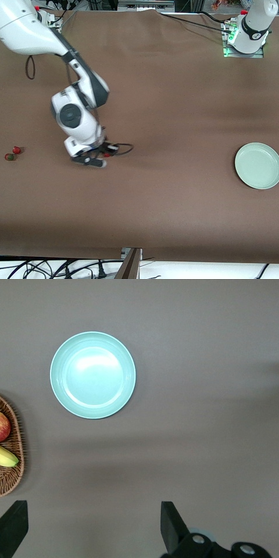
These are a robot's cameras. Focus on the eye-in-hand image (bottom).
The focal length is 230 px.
Q1. Is the plate at [93, 374] located at the right of the gripper, in this picture?
A1. No.

Q2. How far is the plate at [93, 374] in front of your fingers, counting only the gripper's forward direction, in inches?
A2. Around 15.2 inches to go.

